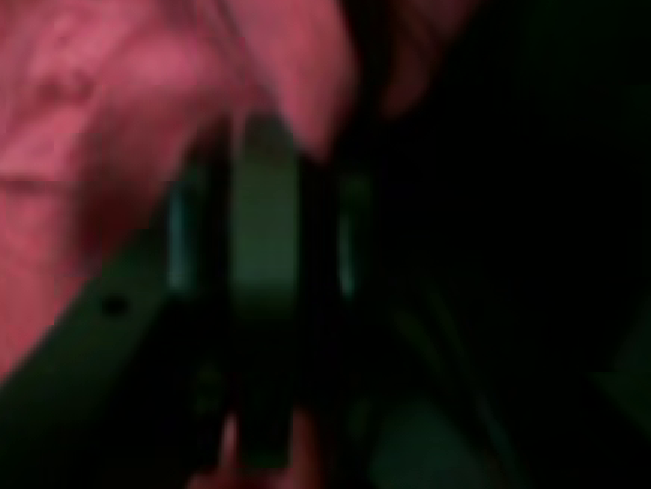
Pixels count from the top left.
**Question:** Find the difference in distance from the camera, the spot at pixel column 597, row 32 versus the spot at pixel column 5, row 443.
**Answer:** 5.8 centimeters.

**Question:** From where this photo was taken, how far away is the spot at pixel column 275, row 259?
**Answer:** 9.2 centimeters.

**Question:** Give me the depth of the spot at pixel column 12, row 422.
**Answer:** 6.6 centimeters.

